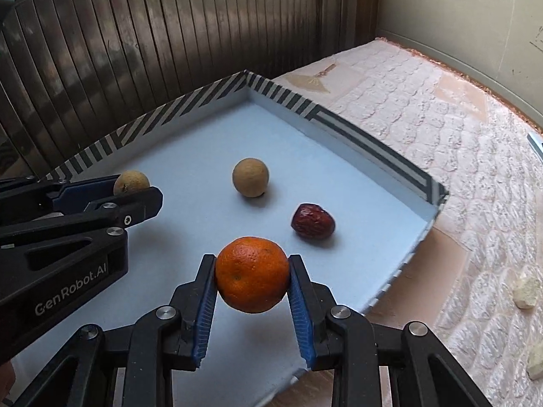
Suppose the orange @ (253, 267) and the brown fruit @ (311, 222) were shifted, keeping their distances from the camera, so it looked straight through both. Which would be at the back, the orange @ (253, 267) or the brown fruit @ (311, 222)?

the brown fruit

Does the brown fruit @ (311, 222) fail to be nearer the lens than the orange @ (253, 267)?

yes

